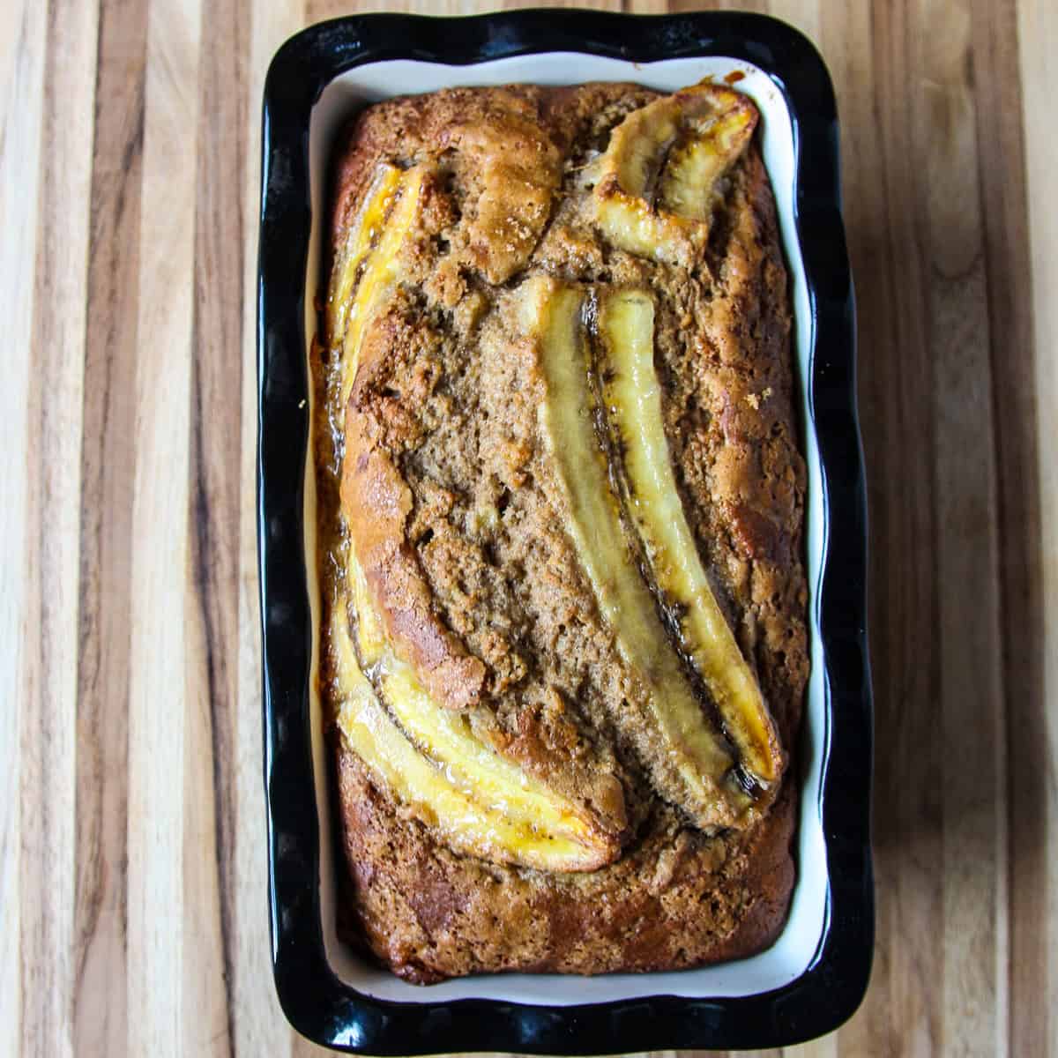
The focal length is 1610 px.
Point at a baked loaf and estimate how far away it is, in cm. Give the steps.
Location: (560, 528)
Endpoints: (554, 90), (566, 966)
Size in the image = √((566 − 554)² + (966 − 90)²) = 876 px
Actual size ≈ 22.2 cm
Distance from the camera = focal length × actual size / size in the image = 1610 × 22.2 / 876 = 40.8 cm
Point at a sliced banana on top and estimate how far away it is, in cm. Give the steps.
Location: (619, 577)
Endpoints: (530, 280), (708, 826)
Size in the image = √((708 − 530)² + (826 − 280)²) = 574 px
Actual size ≈ 14.2 cm
Distance from the camera = focal length × actual size / size in the image = 1610 × 14.2 / 574 = 39.8 cm
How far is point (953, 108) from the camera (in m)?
0.492
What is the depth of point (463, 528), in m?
0.404
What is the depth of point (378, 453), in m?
0.405
